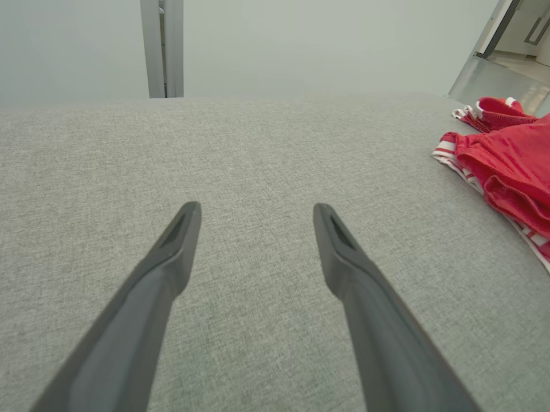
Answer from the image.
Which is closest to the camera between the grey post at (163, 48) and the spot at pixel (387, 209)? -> spot at pixel (387, 209)
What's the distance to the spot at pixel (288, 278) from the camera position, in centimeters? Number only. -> 15.8
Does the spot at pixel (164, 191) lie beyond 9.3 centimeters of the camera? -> yes
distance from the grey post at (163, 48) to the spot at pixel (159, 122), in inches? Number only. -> 15.3
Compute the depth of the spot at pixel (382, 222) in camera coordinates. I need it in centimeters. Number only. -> 20.9
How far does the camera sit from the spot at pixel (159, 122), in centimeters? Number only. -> 26.1
